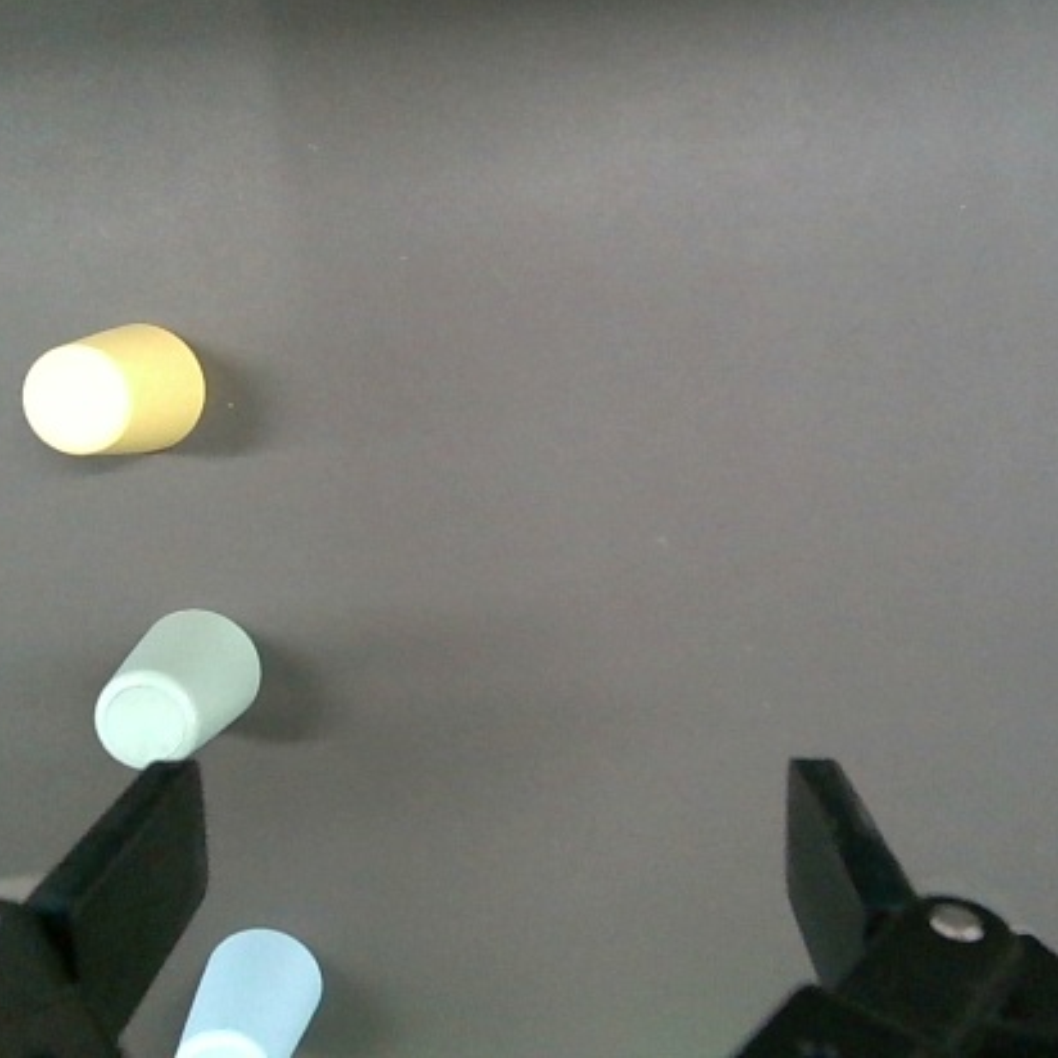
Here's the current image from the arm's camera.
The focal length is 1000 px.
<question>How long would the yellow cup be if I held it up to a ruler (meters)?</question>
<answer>Around 0.100 m.</answer>
